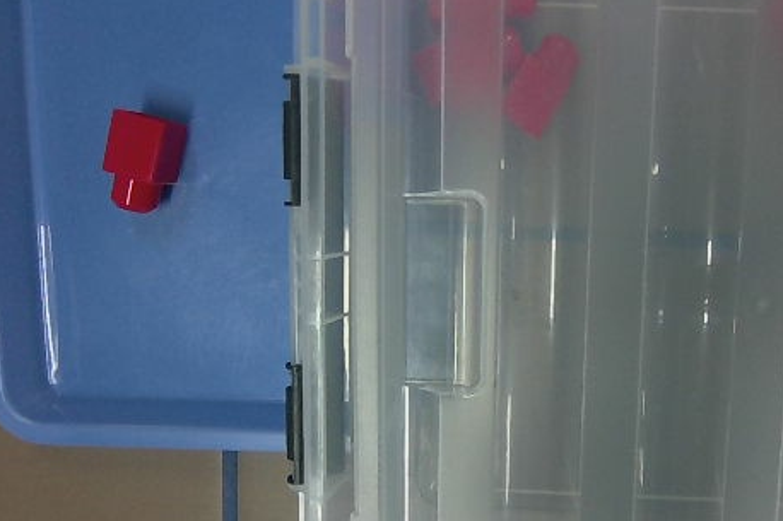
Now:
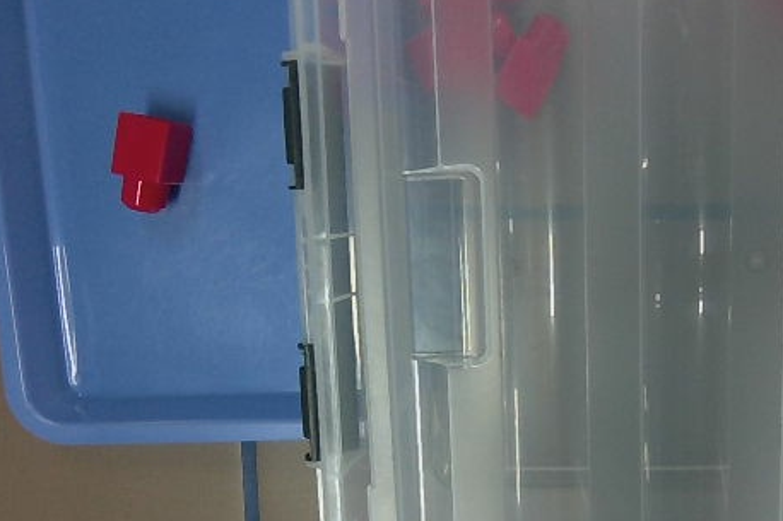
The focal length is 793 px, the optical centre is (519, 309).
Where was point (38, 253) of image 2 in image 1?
[23, 247]
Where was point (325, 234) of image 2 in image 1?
[320, 254]
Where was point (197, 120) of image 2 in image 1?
[193, 120]
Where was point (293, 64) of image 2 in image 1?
[295, 77]
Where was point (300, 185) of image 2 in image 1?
[296, 201]
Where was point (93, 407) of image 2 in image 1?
[72, 407]
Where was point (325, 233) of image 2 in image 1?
[320, 252]
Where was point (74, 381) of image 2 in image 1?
[54, 380]
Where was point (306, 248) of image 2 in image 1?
[300, 266]
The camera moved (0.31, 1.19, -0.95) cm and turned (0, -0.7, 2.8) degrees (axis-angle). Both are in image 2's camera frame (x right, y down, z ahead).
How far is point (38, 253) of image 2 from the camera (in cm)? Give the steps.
Match in image 1: (23, 247)
Lens distortion: small
Without the rotation = (23, 247) rotated by (0, 0.7, -2.8) degrees = (34, 271)
Disparity in y = 271 − 253 = 18 px
Pixels from centre = 271 − 309 = -38 px
Depth = (focal length × move down − pixels from centre × move ahead) ÷ disparity = (793 × 1.19 − (-38) × (-0.95)) ÷ 18 = (943.67 − 36.1) ÷ 18 = 907.57 ÷ 18 = 50.4 cm
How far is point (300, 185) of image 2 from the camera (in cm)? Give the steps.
Match in image 1: (296, 201)
Lens distortion: small
Without the rotation = (296, 201) rotated by (0, 0.7, -2.8) degrees = (301, 212)
Disparity in y = 212 − 185 = 27 px
Pixels from centre = 212 − 309 = -97 px
Depth = (focal length × move down − pixels from centre × move ahead) ÷ disparity = (793 × 1.19 − (-97) × (-0.95)) ÷ 27 = (943.67 − 92.15) ÷ 27 = 851.52 ÷ 27 = 31.5 cm
